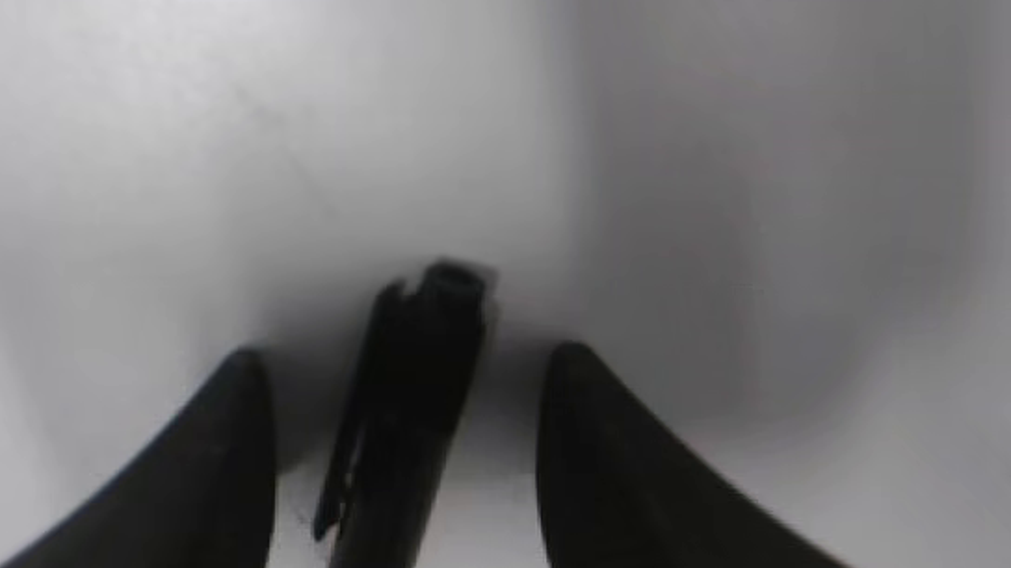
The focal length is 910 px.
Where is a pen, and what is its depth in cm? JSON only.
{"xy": [389, 526], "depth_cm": 11.5}
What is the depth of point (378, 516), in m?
0.11
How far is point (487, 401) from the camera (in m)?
0.12
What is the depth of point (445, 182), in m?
0.11
